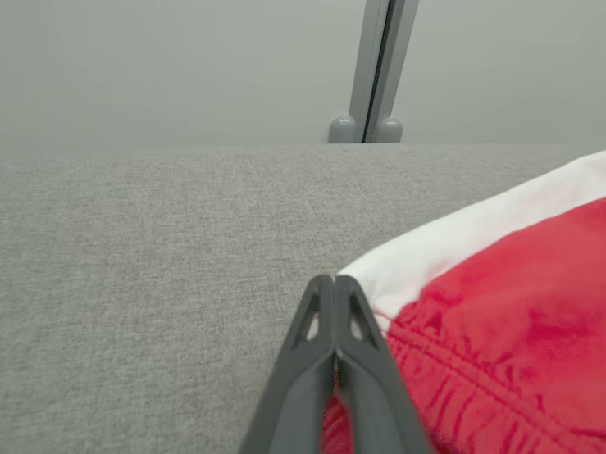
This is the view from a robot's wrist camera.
**Question:** From the camera, how far is the plain pale wall near (65,27)? Answer in cm.
**Answer:** 46.8cm.

**Question:** How far away from the viewer does the spot at pixel (340,41) sit? Answer in cm.
**Answer:** 52.5cm.

**Question:** Camera-wise, the metal post near (384,37) or the spot at pixel (75,237), which is closer?
**Answer:** The spot at pixel (75,237).

**Question:** Is the spot at pixel (107,115) less than 20cm away from where the picture was taken? (Y/N)
**Answer:** N.

**Question:** Determine whether the spot at pixel (214,165) is positioned at a distance of less than 10cm from the camera. (Y/N)
**Answer:** N.

**Question:** Which one is deeper in the image, the spot at pixel (12,297) or the spot at pixel (346,188)?
**Answer:** The spot at pixel (346,188).

**Question:** Between the spot at pixel (346,188) and the metal post near (384,37), what's the distance? Answer in cm.
**Answer:** 40.8cm.

**Question:** How far back from the lens is the spot at pixel (280,183)? Answer in cm.
**Answer:** 22.3cm.

